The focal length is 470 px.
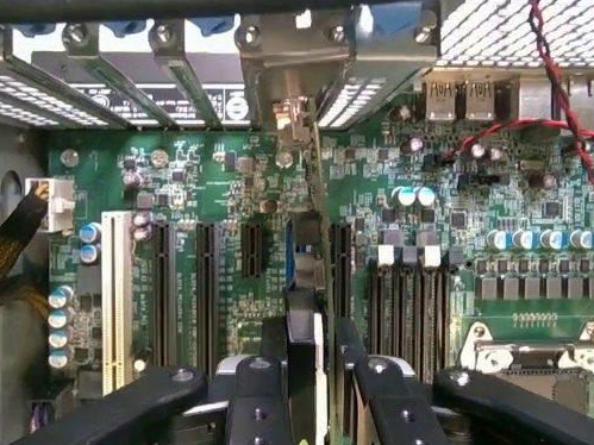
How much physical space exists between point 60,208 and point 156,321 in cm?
6.6

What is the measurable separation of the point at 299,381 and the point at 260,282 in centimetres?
9.3

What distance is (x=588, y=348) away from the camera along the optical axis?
22.9 centimetres

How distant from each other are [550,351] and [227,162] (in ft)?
0.585

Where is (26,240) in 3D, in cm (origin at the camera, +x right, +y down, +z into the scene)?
(-9.2, 0.6, 15.4)

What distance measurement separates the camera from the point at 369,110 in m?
0.170

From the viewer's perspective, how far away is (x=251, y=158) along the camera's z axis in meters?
0.217

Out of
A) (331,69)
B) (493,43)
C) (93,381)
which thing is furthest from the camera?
(93,381)

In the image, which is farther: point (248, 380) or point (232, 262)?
point (232, 262)

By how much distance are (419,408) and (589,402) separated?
0.628 ft

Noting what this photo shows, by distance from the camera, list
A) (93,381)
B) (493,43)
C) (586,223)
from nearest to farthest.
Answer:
(493,43) < (93,381) < (586,223)

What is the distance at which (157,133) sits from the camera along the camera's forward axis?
21.6 cm

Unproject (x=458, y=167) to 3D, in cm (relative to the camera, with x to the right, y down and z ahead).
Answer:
(7.6, -2.6, 22.5)

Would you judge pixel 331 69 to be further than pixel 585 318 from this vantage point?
No

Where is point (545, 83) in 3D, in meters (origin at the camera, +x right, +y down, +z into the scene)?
(0.103, -0.058, 0.198)

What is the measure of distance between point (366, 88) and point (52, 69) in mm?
88

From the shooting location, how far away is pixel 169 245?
0.208 meters

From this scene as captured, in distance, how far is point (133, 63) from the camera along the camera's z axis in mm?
119

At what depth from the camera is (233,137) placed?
0.715ft

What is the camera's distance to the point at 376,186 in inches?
8.80

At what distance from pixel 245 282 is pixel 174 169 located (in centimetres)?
6.3

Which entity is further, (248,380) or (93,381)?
(93,381)

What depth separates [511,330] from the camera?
23.1cm
